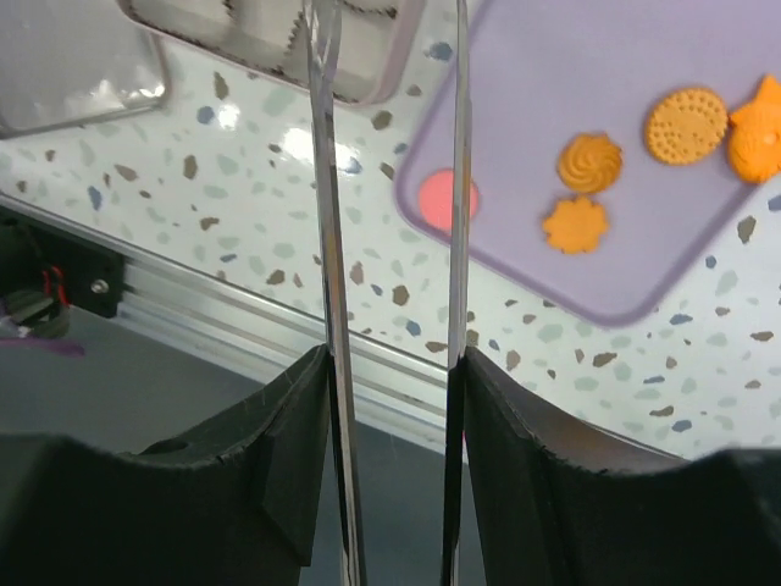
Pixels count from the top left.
Jaw opening for the dotted round cookie near (687, 122)? (in cm) Leave out the unit. Answer: 4.9
Looking at the picture, what's the actual width of the orange cookie near (590, 161)? (in cm) Leave out the unit. Answer: 4.2
quick check: the tray near (77, 66) or the orange cookie near (590, 161) closer to cam? Answer: orange cookie
What is the depth value of the dotted round cookie near (687, 122)? (in cm) Leave out the unit. Answer: 30.5
